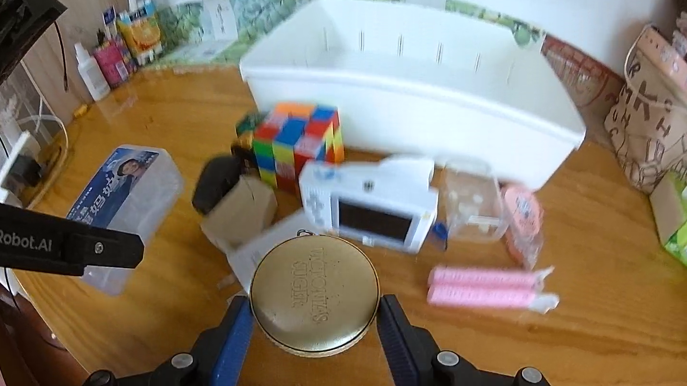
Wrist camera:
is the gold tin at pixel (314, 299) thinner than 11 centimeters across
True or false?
true
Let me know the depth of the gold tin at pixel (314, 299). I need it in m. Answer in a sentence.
Along the camera's viewing axis, the gold tin at pixel (314, 299) is 0.109 meters out.
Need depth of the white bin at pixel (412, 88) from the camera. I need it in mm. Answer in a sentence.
The white bin at pixel (412, 88) sits 191 millimeters from the camera.
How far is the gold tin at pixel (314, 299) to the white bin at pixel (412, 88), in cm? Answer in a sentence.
The white bin at pixel (412, 88) lies at a distance from the gold tin at pixel (314, 299) of about 16.7 centimeters.
